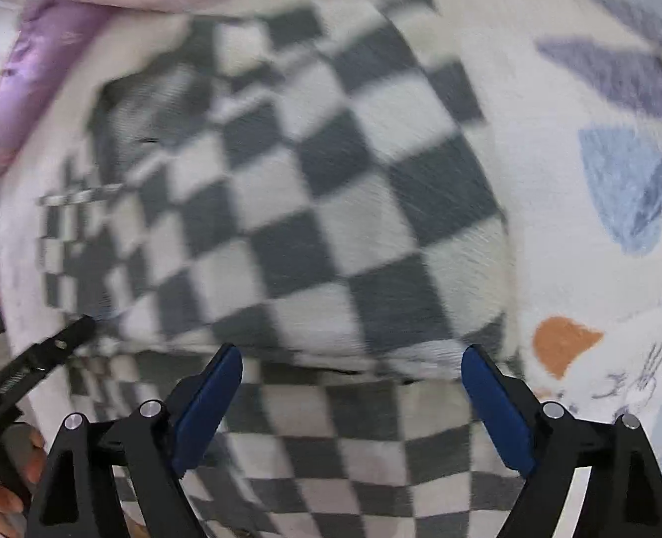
Input: the spot at pixel x=393, y=55 further than 0.4 meters from cam
Output: no
Input: Estimate the camera's range to the spot at pixel x=400, y=9. Round it. Use a full sentence.
Output: The z-distance from the camera to the spot at pixel x=400, y=9 is 0.17 meters.
Input: Judging from the image, how far is the spot at pixel x=428, y=272 from the spot at pixel x=393, y=55? Round it. Use a full sentence.
Output: A string stretched from the spot at pixel x=428, y=272 to the spot at pixel x=393, y=55 would measure 0.15 meters.
Input: What is the distance between the camera and the spot at pixel x=556, y=94? Round it. Use a full sentence.
Output: The spot at pixel x=556, y=94 has a depth from the camera of 0.14 meters.
Input: In this picture, how far from the camera is the spot at pixel x=578, y=283? Round it. Use a full sentence.
Output: The distance between the lens and the spot at pixel x=578, y=283 is 0.14 meters.
Input: How long would a straight line from the spot at pixel x=104, y=332 to the spot at pixel x=400, y=9 be? Round it. Use a full sentence.
Output: Going straight from the spot at pixel x=104, y=332 to the spot at pixel x=400, y=9 covers 0.42 meters.
Input: Tell me how far into the scene the spot at pixel x=428, y=272 sits, measured from the camera. Round it. Use a full sentence.
Output: From the viewpoint of this photo, the spot at pixel x=428, y=272 is 0.16 meters away.
Input: Need depth of the spot at pixel x=382, y=51 from the camera. Round it. Use a full sentence.
Output: Seen from the camera, the spot at pixel x=382, y=51 lies at a depth of 0.17 meters.
